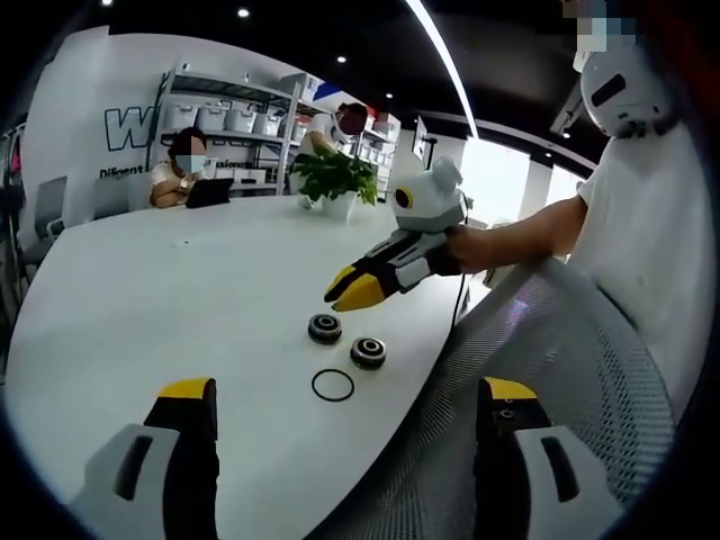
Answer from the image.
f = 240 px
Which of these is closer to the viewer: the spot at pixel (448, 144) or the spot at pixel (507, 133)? The spot at pixel (507, 133)
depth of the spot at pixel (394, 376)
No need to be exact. 258 millimeters
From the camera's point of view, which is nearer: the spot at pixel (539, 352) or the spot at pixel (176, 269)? The spot at pixel (539, 352)
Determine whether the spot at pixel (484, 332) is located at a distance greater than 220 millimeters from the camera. Yes
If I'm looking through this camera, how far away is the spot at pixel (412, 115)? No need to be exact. 4854 millimeters
